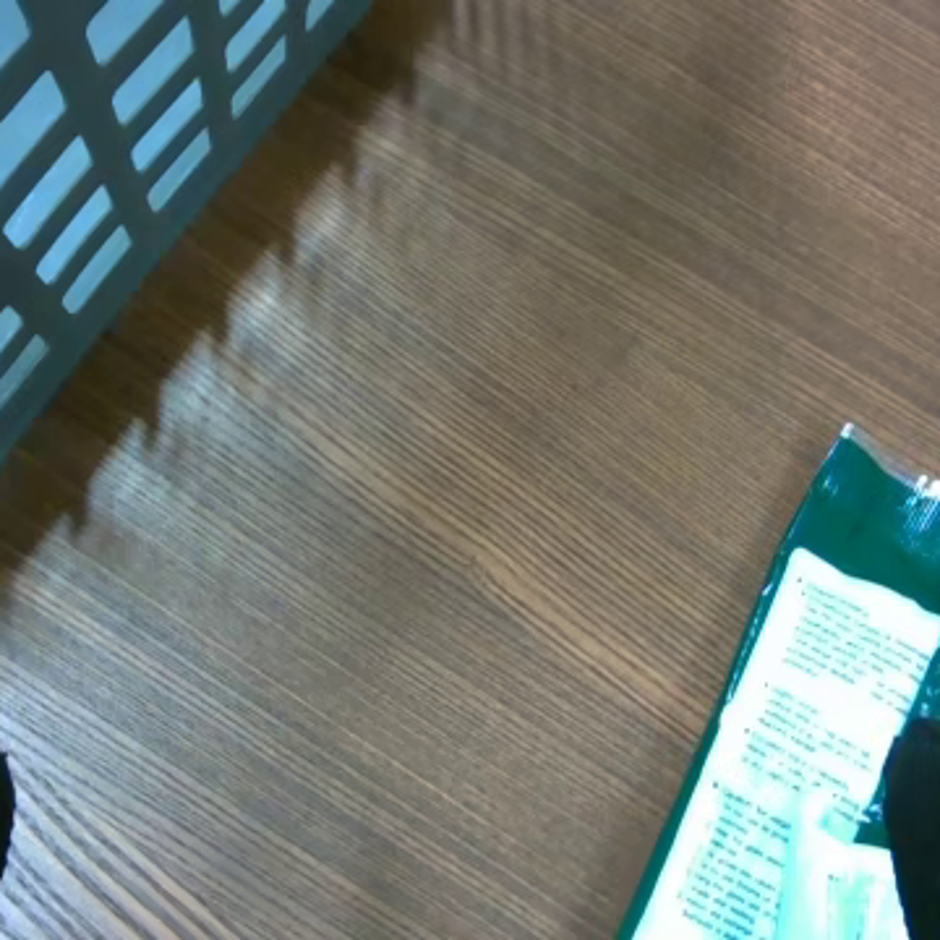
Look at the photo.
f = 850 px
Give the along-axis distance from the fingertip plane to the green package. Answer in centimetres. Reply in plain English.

Roughly 14.7 centimeters ahead of the tips.

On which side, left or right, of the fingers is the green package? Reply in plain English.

Easy: right.

